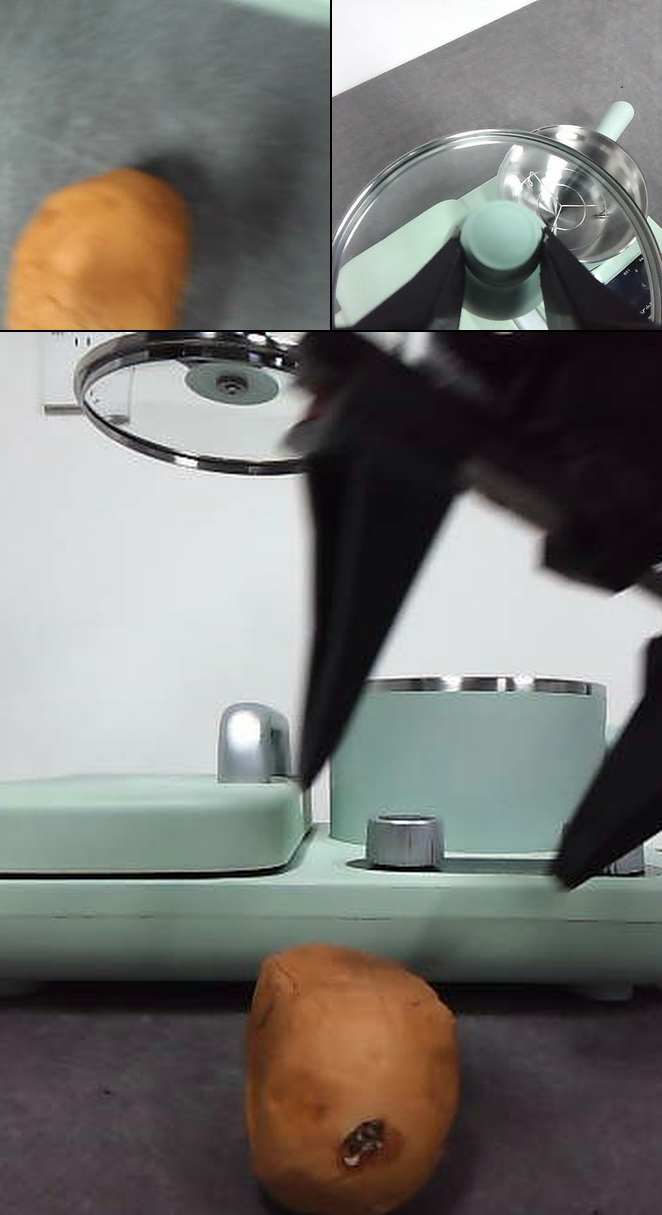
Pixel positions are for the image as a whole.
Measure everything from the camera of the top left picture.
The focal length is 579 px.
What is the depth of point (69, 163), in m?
0.213
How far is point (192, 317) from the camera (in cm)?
20.0
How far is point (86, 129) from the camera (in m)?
0.210
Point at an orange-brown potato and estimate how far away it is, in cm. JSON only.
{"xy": [93, 308], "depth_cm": 16.3}
